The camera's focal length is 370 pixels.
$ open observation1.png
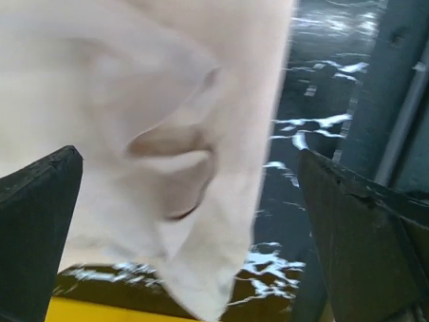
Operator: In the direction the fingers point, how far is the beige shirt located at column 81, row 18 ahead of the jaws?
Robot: 85 mm
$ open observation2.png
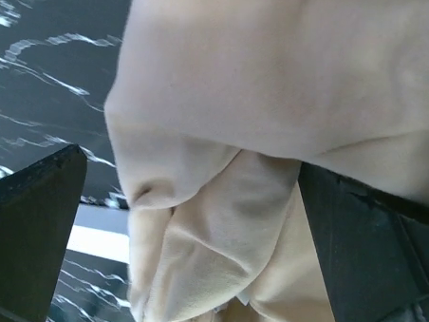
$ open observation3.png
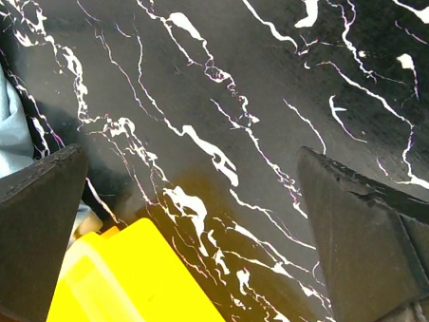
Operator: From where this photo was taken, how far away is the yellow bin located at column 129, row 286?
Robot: 247 mm
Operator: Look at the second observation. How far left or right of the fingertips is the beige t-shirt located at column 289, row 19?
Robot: Right: 29 mm
